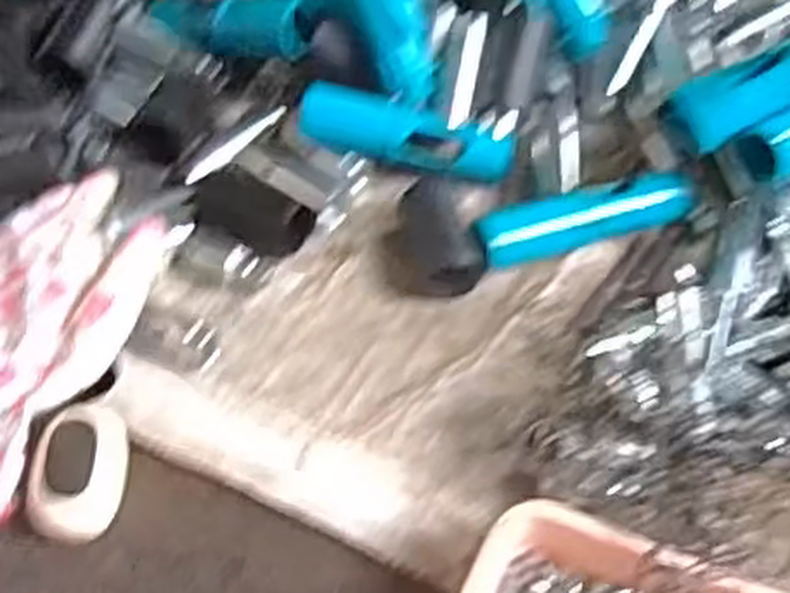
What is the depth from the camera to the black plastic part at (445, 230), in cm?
56.5
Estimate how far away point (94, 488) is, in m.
0.475
